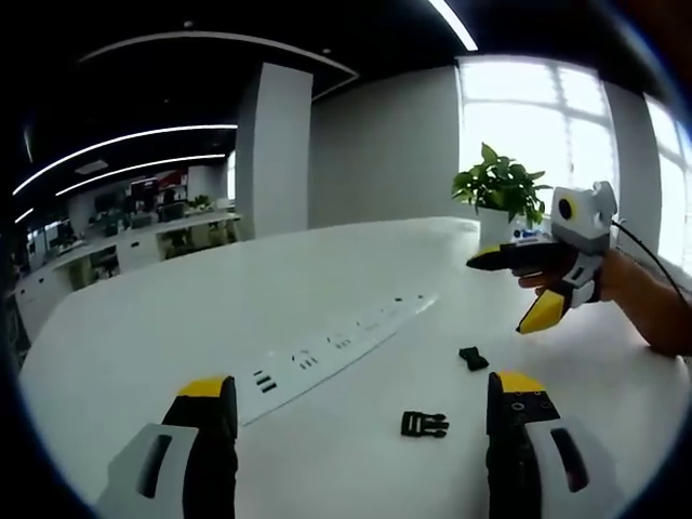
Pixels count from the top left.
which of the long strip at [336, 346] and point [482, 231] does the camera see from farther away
My answer is point [482, 231].
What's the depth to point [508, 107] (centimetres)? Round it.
Maybe 144 cm.
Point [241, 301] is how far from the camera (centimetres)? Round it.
It's roughly 29 cm from the lens.
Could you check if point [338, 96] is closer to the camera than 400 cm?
Yep
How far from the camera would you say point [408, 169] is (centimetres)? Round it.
Estimated at 231 cm.
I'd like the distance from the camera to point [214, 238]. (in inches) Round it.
About 135 in.
